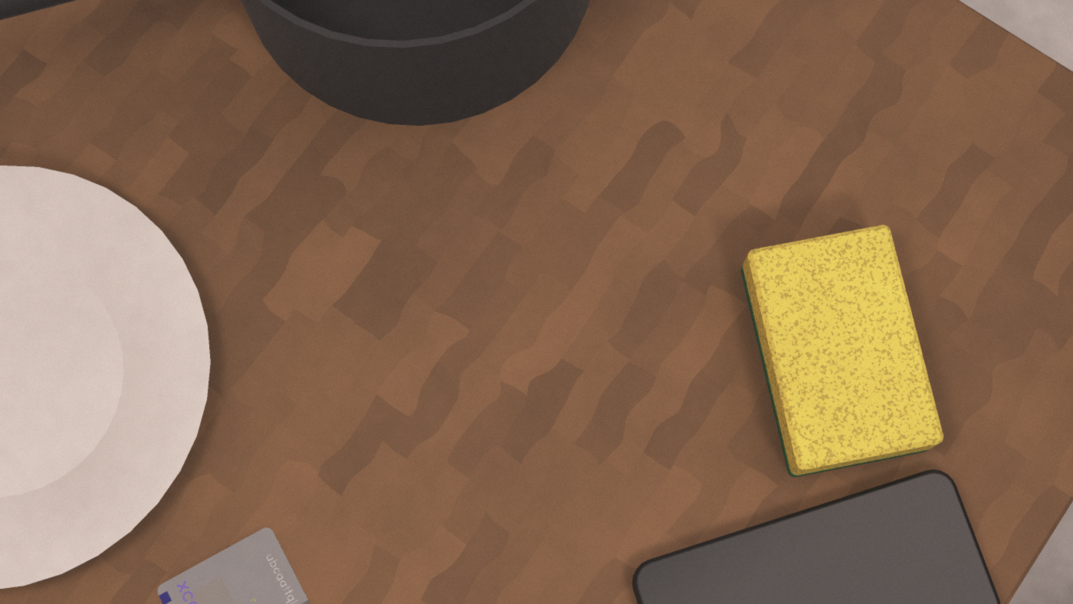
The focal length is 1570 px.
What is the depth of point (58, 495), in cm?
66.3
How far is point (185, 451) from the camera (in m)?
0.66
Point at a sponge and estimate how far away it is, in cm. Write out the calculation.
Position in the image: (840, 351)
Edges: (815, 238), (867, 462)
Apparent span = sqrt((867 - 815)**2 + (462 - 238)**2) = 230 px
Physical span ~ 9.7 cm
Distance from the camera = focal length * physical span / apparent span = 1570 * 9.7 / 230 = 66.2 cm
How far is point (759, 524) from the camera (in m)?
0.66
